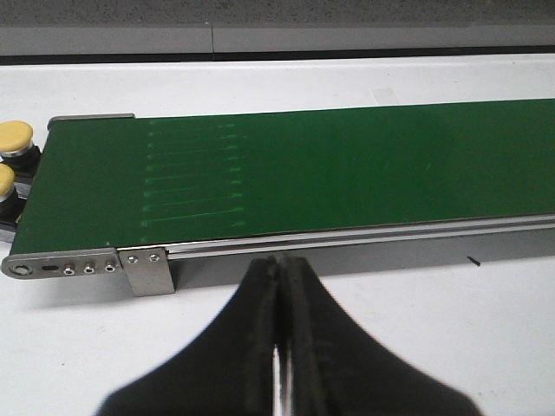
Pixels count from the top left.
Comparing the point at (x=253, y=242) with the point at (x=522, y=157), the object at greater depth is the point at (x=522, y=157).
Measured from the camera, the point at (x=323, y=179) is 0.373 m away.
When the point at (x=30, y=329) and the point at (x=252, y=349) are compared by camera distance, the farther is the point at (x=30, y=329).
Going straight from the point at (x=58, y=203) to the point at (x=323, y=308) covers 0.318 m.
In the comparison between the point at (x=58, y=203) and the point at (x=323, y=308), the closer to the camera is the point at (x=323, y=308).
